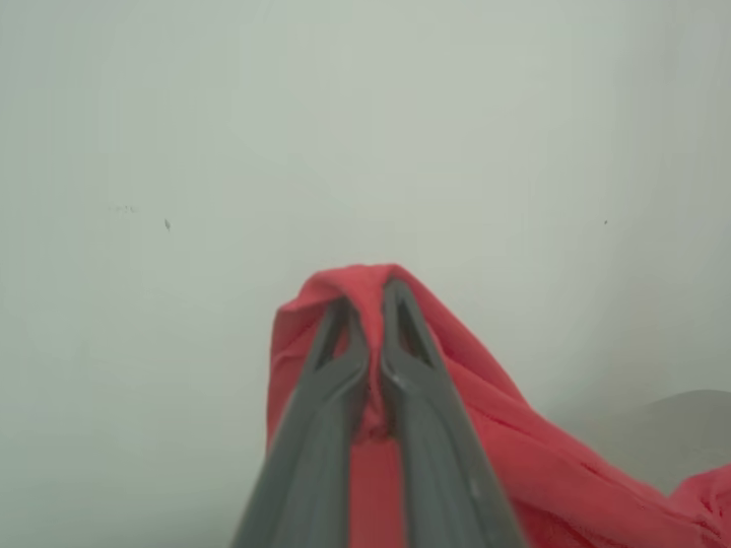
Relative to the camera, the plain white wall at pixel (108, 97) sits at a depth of 39.7 cm.
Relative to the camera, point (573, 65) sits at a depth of 60.6 cm.
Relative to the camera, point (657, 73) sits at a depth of 67.3 cm.
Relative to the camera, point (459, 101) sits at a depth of 54.5 cm.
